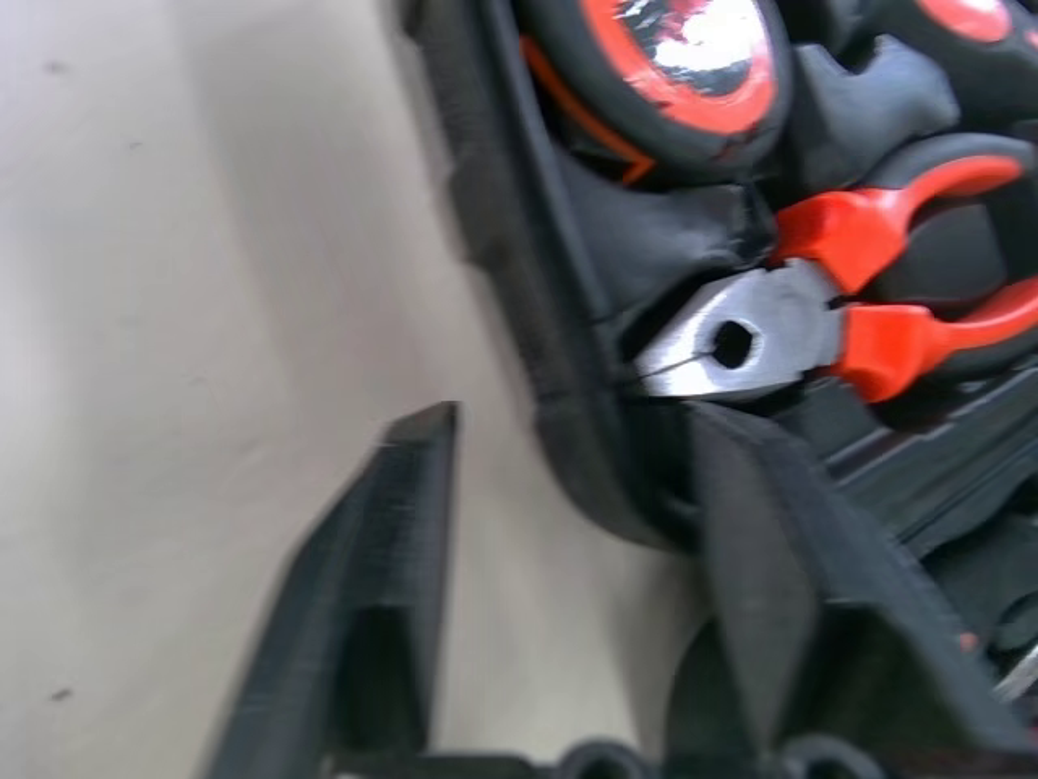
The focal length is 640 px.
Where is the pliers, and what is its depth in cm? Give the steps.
Location: (811, 335)
Endpoints: (817, 195), (871, 401)
Size in the image = √((871 − 817)² + (401 − 195)²) = 213 px
True size ≈ 4.1 cm
Depth = focal length × true size / size in the image = 640 × 4.1 / 213 = 12.3 cm
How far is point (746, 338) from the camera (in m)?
0.11
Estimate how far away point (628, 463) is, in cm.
9.8
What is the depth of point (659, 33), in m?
0.11
